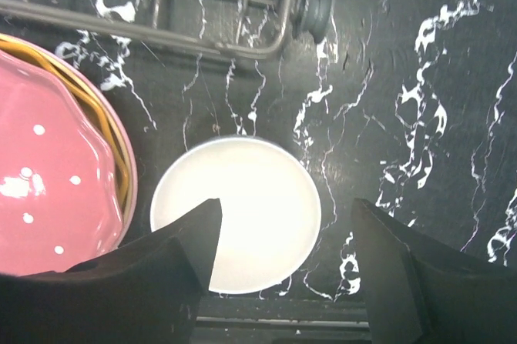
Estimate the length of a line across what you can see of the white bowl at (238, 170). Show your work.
Actual size ≈ 11.5 cm
Edge pixels: (184, 154), (296, 269)
Apparent size = √((296 - 184)² + (269 - 154)²) = 161 px
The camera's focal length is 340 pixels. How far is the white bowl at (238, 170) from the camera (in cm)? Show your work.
Distance = focal length · actual size / apparent size = 340 · 11.5 / 161 = 24.3 cm
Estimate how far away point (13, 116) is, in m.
0.21
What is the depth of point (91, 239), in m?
0.23
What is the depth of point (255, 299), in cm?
32.6
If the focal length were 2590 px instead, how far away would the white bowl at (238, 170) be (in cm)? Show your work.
Distance = focal length · actual size / apparent size = 2590 · 11.5 / 161 = 185.0 cm
